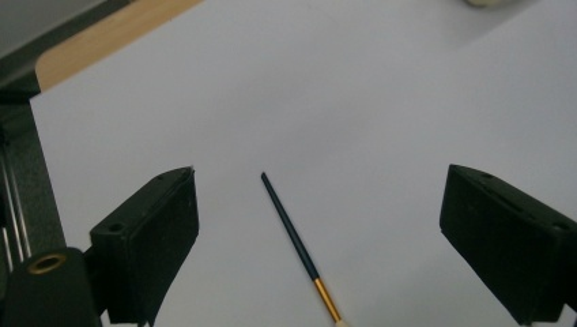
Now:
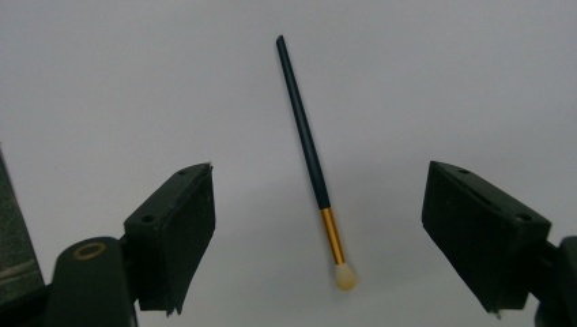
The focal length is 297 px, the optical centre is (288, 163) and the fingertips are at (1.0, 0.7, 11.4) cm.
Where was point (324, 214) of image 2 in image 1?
[316, 283]
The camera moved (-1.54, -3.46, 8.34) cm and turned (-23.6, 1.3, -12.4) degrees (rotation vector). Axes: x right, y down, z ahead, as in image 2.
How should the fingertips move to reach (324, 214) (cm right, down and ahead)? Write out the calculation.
In image 1: (316, 283)
Lens distortion: small
Corrected for the turn = (316, 283) rotated by (23.6, -1.3, 12.4) degrees = (296, 158)
Disparity in y = 158 - 214 = -56 px
Pixels from centre = 158 - 163 = -5 px
Depth = (focal length × move down - pixels from centre × move ahead) / disparity = (297 × (-3.46) - (-5) × 8.34) / (-56) = (-1027.62 - (-41.7)) / (-56) = -985.92 / (-56) = 17.6 cm
Right of the camera = (x - centre x) × depth / focal length = (324 - 288) × 17.6 / 297 = 2.1 cm
Down from the camera = (y - centre y) × depth / focal length = (214 - 163) × 17.6 / 297 = 3.0 cm
From the fingertips = (right, down, depth) - fingertips = (2.1, 3.0, 17.6) - (1.0, 0.7, 11.4) = (1.1, 2.3, 6.2) cm
Between the fingers? no
